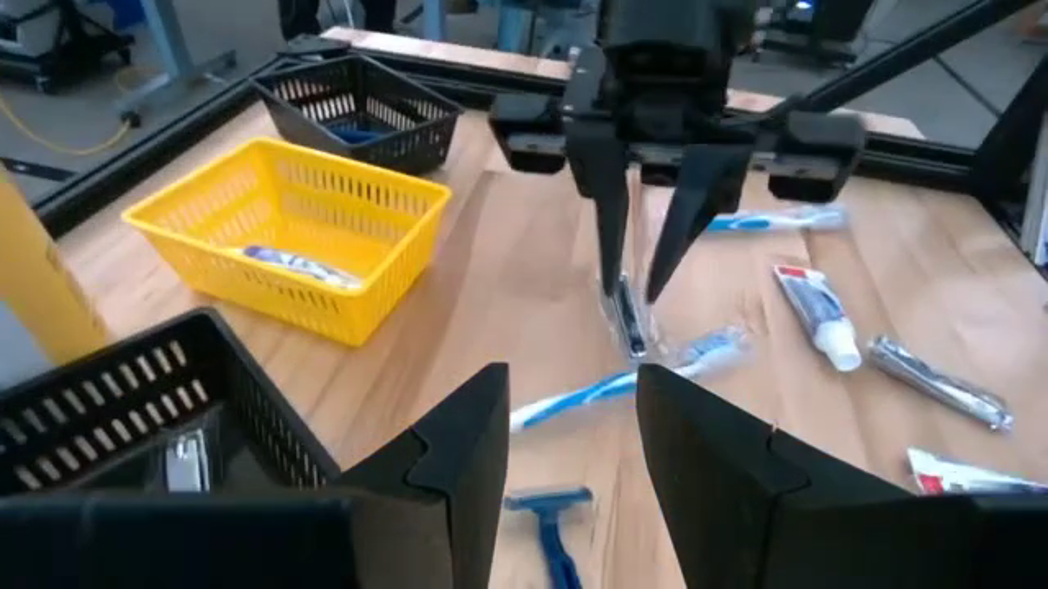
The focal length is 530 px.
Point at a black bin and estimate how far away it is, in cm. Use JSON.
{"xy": [351, 108], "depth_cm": 51.2}
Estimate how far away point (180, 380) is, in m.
0.250
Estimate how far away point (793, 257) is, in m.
0.414
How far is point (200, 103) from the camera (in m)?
0.468
